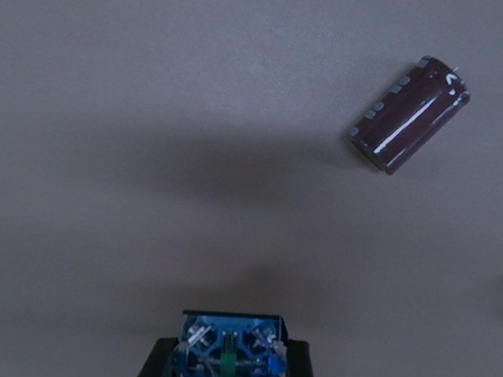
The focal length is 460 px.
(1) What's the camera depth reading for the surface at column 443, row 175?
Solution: From the look of it, the surface at column 443, row 175 is 233 mm from the camera.
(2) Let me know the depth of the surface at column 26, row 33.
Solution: The surface at column 26, row 33 has a depth from the camera of 230 mm.
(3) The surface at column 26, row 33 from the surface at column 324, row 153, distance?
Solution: As the crow flies, the surface at column 26, row 33 to the surface at column 324, row 153 is 161 mm.
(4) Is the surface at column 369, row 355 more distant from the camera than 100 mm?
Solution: Yes.
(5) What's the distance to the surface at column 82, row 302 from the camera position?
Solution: The distance between the camera and the surface at column 82, row 302 comes out to 252 mm.
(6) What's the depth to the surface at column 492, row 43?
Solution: The photo places the surface at column 492, row 43 at a depth of 221 mm.
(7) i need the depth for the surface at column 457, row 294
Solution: In camera coordinates, the surface at column 457, row 294 has a depth of 243 mm.
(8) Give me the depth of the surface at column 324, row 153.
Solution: The surface at column 324, row 153 appears at a camera distance of 233 mm.
